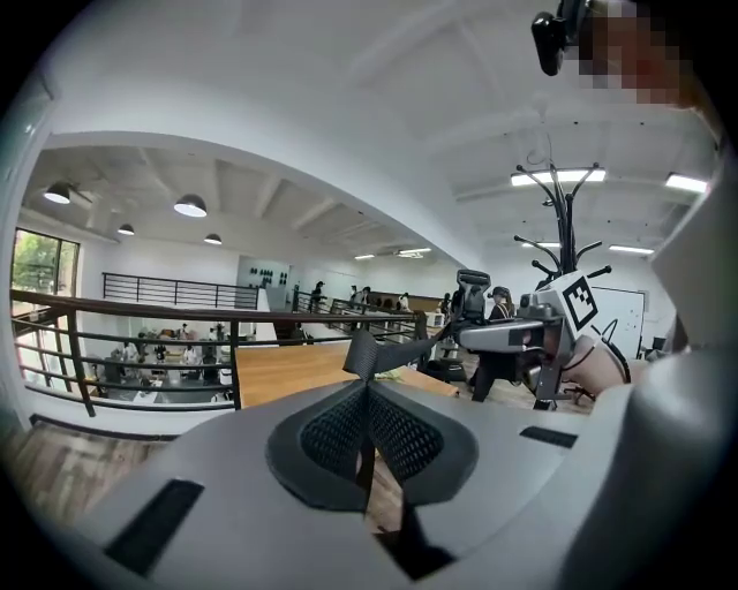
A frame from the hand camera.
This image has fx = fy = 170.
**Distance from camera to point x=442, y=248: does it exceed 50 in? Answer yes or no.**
yes

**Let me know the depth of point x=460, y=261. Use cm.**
roughly 336.7 cm

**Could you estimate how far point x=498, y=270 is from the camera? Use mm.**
roughly 4409 mm

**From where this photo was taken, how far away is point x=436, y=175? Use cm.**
roughly 262.8 cm

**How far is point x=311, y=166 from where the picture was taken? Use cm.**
roughly 122.3 cm

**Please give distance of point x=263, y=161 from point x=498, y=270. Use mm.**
roughly 5803 mm

